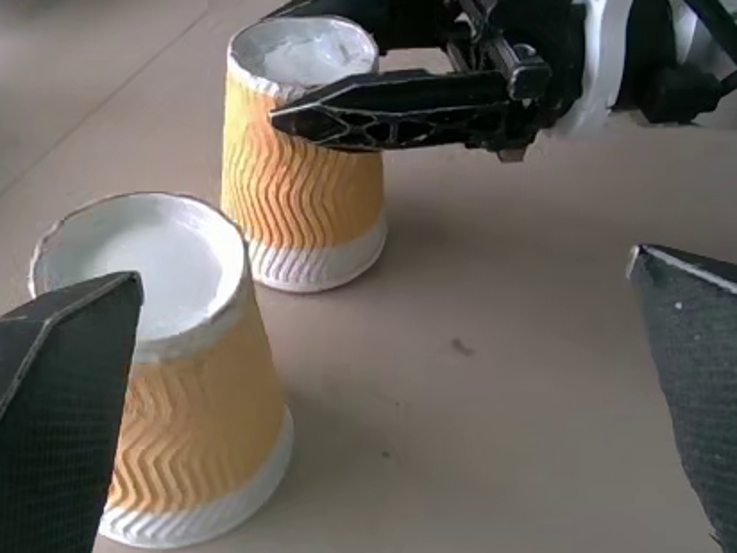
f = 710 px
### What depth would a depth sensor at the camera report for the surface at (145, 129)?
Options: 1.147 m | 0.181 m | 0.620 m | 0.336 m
0.336 m

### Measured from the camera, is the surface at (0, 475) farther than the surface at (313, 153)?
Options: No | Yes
No

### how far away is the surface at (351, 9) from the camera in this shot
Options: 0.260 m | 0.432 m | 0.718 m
0.260 m

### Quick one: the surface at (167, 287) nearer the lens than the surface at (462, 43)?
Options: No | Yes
Yes

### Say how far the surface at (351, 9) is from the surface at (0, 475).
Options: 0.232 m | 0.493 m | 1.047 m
0.232 m

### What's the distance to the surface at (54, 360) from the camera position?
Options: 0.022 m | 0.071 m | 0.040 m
0.071 m

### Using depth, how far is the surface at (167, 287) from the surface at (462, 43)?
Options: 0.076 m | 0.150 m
0.150 m

